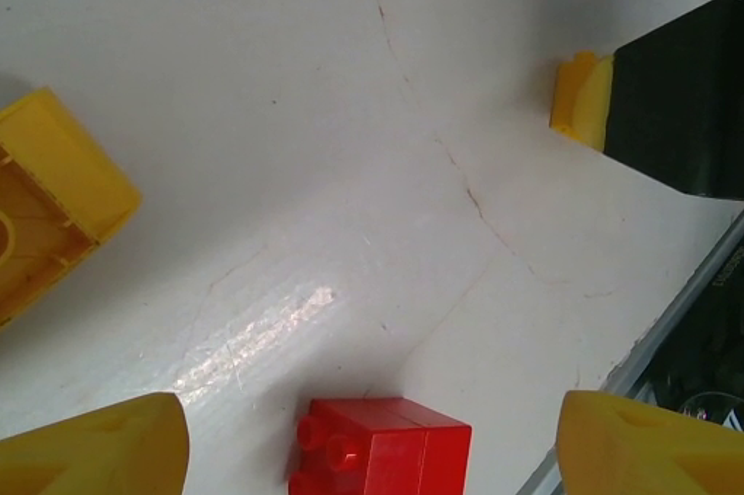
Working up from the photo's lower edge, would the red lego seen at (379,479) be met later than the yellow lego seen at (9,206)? No.
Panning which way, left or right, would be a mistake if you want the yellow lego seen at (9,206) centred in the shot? Right.
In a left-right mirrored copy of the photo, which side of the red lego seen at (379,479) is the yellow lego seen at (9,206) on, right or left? Right.
